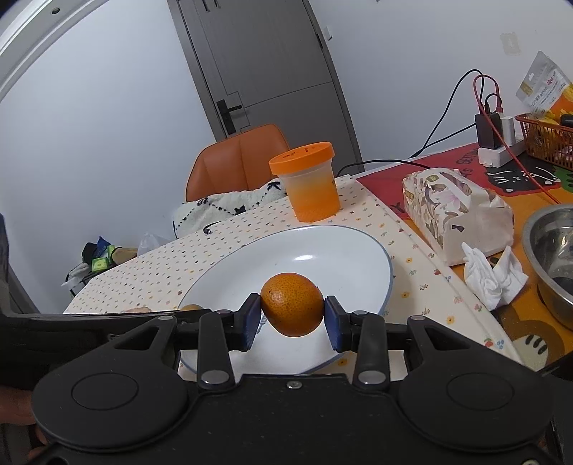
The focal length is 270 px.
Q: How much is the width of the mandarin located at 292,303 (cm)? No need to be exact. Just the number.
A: 4
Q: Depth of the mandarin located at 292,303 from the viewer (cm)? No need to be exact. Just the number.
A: 13
